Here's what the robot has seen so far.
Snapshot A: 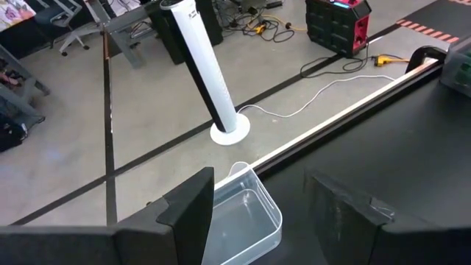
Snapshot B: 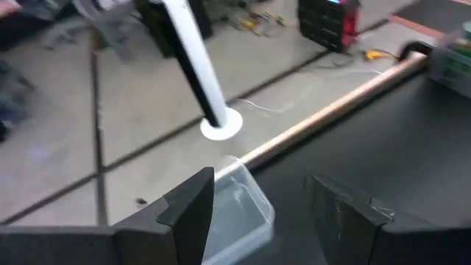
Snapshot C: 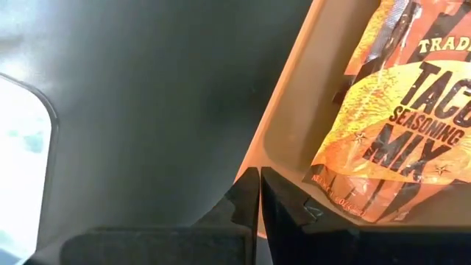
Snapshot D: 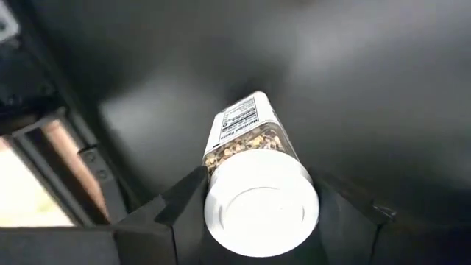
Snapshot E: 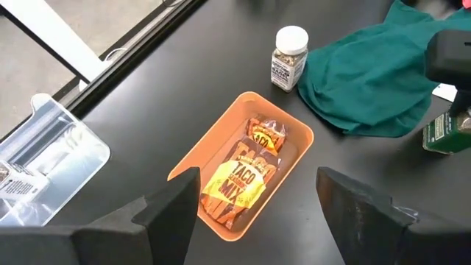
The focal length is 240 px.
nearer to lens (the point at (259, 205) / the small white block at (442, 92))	point at (259, 205)
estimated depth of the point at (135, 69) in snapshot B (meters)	2.6
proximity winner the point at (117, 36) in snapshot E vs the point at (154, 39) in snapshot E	point at (154, 39) in snapshot E
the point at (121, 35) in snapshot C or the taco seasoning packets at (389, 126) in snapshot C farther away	point at (121, 35) in snapshot C
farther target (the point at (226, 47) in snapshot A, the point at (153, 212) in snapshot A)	point at (226, 47) in snapshot A
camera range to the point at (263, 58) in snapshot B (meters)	2.2
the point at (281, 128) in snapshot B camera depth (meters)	1.6
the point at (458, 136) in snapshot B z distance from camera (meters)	0.4
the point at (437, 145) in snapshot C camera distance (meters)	0.1
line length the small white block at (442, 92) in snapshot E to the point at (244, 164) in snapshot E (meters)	0.4
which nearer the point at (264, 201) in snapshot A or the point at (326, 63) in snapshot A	point at (264, 201) in snapshot A
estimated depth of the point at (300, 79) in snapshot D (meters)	0.2
